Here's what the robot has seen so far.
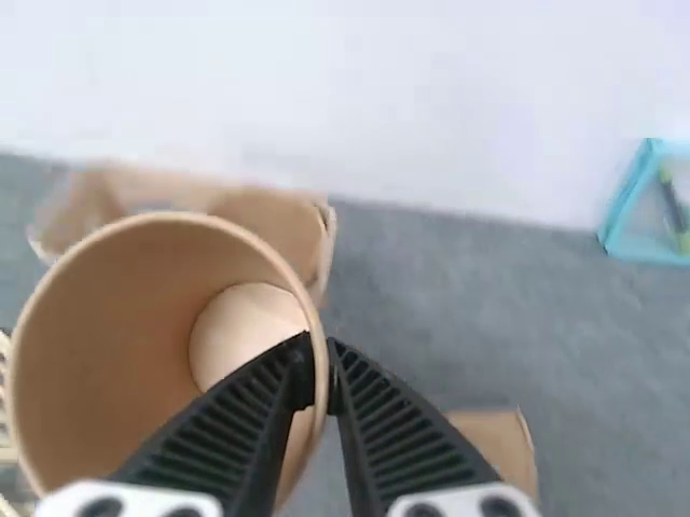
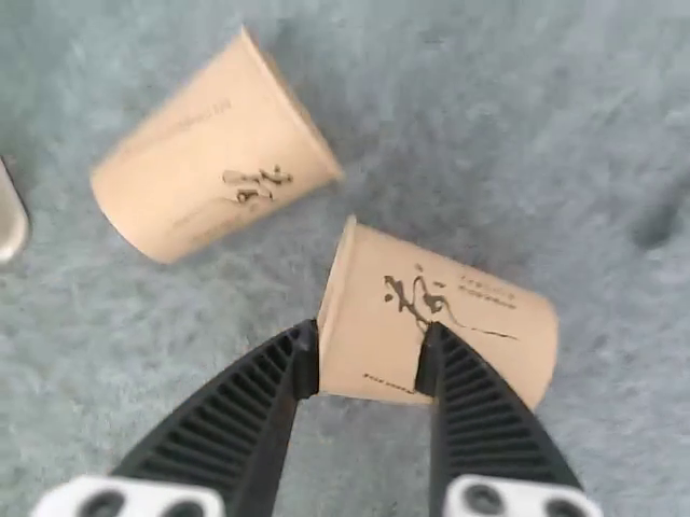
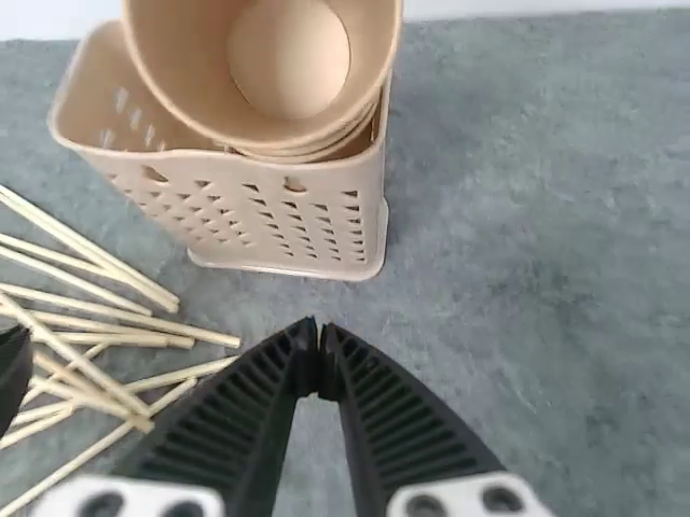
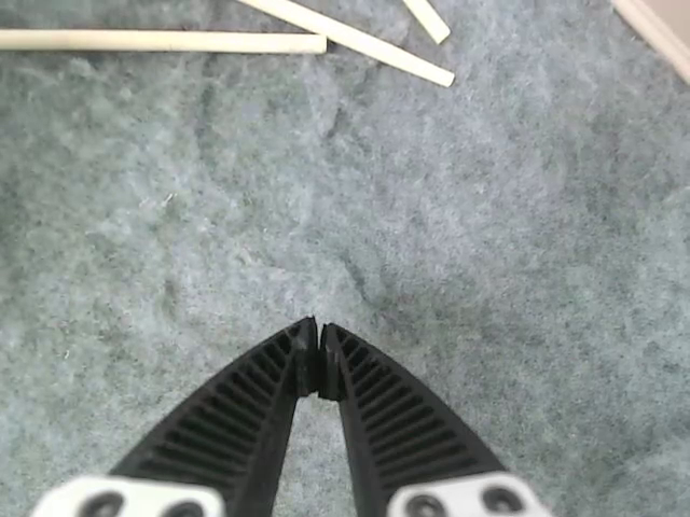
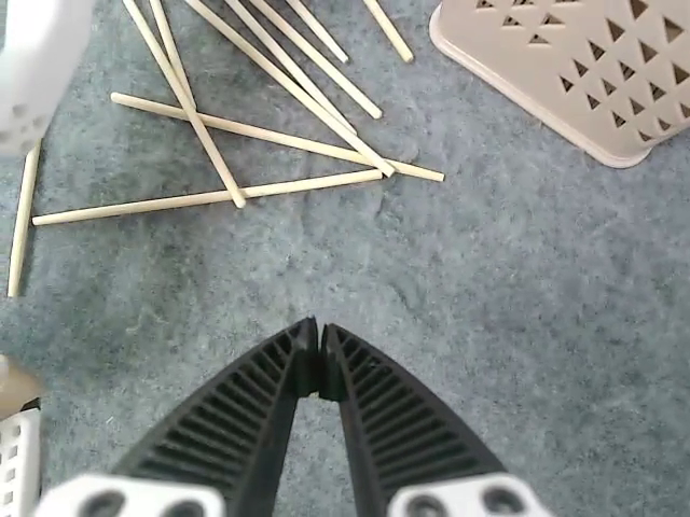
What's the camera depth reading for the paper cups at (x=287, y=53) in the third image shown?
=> ~0.209 m
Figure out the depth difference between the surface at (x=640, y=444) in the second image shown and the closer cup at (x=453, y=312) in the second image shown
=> ~0.066 m
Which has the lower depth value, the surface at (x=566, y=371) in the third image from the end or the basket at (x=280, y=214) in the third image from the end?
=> The basket at (x=280, y=214) in the third image from the end
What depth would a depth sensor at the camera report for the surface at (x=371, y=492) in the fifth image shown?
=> ~0.081 m
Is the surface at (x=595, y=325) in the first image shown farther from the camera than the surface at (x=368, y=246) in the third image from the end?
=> Yes
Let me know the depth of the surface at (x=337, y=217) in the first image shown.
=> ~0.488 m
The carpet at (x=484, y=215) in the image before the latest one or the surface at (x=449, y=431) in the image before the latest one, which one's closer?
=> The surface at (x=449, y=431) in the image before the latest one
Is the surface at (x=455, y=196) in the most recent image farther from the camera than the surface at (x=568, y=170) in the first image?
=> No
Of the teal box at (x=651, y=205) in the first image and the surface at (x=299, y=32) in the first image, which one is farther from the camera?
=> The teal box at (x=651, y=205) in the first image
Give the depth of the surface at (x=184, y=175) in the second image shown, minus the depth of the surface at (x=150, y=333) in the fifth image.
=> -0.079 m
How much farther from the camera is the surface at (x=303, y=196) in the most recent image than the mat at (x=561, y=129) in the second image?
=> 0.037 m
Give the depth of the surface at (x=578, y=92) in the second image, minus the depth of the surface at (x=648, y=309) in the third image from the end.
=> -0.084 m
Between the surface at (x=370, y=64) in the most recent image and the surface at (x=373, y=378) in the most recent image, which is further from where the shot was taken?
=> The surface at (x=370, y=64) in the most recent image
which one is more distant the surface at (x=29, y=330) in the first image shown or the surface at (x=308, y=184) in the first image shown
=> The surface at (x=308, y=184) in the first image shown
